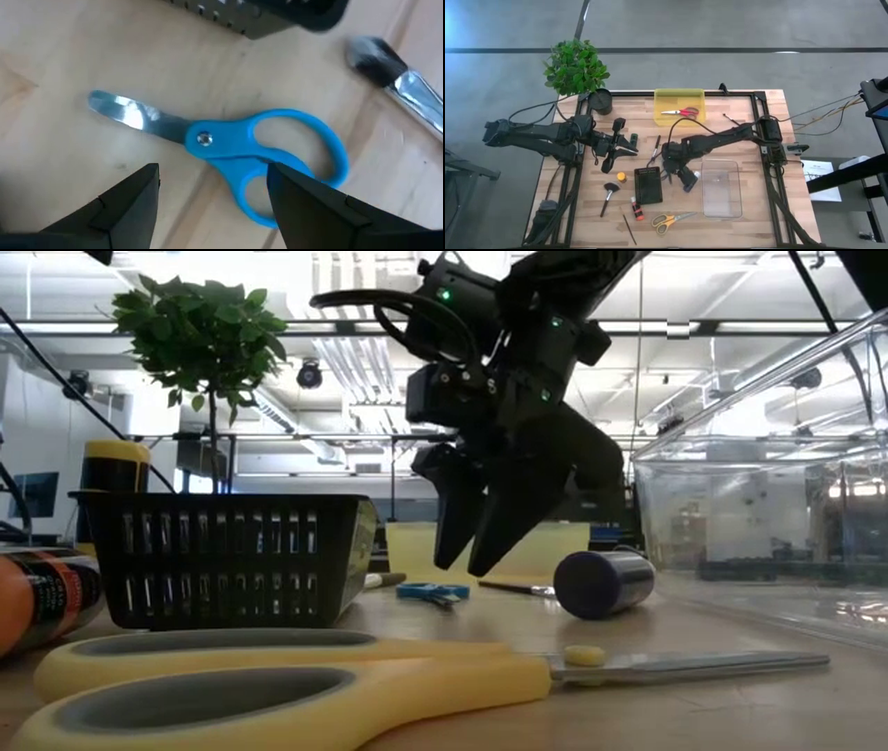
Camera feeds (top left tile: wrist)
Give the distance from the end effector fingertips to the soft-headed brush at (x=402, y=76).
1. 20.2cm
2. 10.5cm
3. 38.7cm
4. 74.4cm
2
